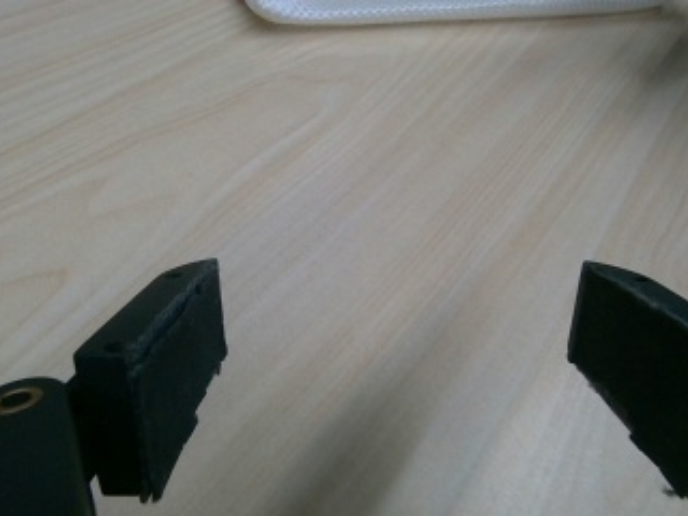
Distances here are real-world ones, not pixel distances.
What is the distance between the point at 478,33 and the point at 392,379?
20.0 cm

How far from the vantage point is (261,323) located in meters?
0.14

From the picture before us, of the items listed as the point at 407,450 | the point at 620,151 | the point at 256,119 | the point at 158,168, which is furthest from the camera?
the point at 620,151

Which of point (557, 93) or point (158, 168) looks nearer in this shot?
point (158, 168)

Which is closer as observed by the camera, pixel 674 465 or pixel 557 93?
pixel 674 465

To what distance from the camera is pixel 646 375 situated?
76 mm

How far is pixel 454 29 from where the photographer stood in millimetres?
247

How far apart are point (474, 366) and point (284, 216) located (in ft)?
0.27

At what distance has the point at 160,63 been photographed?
7.76 inches

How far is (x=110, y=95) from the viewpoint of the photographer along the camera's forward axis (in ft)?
0.60

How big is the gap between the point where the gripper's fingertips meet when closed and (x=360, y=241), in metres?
0.06

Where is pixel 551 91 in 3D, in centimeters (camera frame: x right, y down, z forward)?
(10.5, -8.4, 23.2)

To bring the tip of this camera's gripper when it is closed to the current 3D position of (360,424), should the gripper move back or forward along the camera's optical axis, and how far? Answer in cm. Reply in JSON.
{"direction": "forward", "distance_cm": 2.1}

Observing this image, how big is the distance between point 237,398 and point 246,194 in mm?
73

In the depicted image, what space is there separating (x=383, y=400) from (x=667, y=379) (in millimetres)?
81

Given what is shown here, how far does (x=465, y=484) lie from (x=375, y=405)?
3.3cm

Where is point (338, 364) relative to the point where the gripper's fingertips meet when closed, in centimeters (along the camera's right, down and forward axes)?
(-1.5, 2.6, 3.0)

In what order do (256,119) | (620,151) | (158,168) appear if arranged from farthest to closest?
(620,151)
(256,119)
(158,168)

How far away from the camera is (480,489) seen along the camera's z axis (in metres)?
0.13

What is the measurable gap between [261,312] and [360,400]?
41mm

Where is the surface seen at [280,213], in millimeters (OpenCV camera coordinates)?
(-23, -16, 167)

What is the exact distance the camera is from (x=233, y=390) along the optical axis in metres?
0.13

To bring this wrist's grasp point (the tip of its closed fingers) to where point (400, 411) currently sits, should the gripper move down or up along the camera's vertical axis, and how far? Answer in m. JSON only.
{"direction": "down", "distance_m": 0.039}

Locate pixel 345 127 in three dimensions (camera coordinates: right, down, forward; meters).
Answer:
(0.001, -0.054, 0.195)

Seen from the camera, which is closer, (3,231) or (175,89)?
(3,231)

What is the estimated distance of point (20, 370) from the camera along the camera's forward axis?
0.419 feet

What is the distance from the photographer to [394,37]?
0.768 ft
